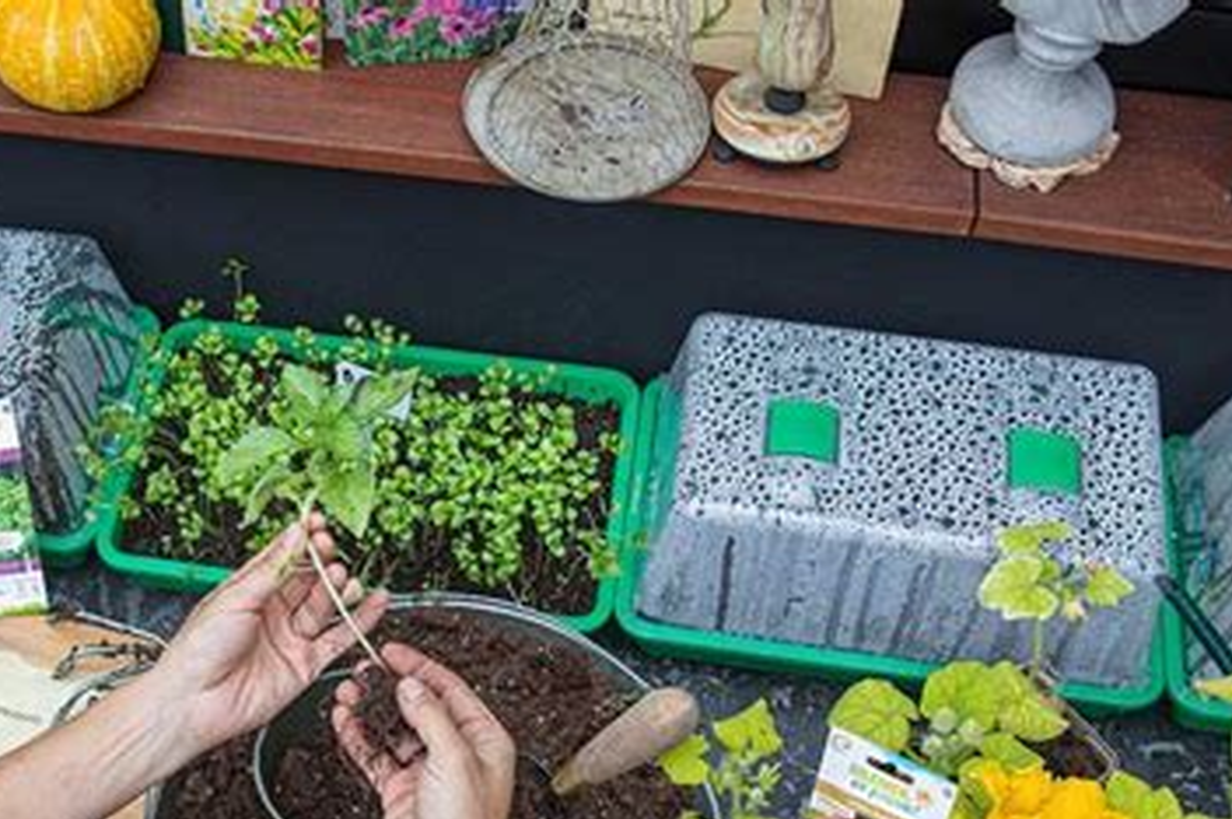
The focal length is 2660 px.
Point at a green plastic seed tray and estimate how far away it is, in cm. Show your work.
Pixel: (792, 652)
Edges: (624, 533), (1142, 708)
Apparent size = sqrt((1142 - 624)**2 + (708 - 533)**2) = 547 px
Actual size ~ 38.0 cm
Distance from the camera = focal length * actual size / apparent size = 2660 * 38.0 / 547 = 184.8 cm
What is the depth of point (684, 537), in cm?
178.5
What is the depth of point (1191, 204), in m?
1.786
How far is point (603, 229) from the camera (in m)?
1.907
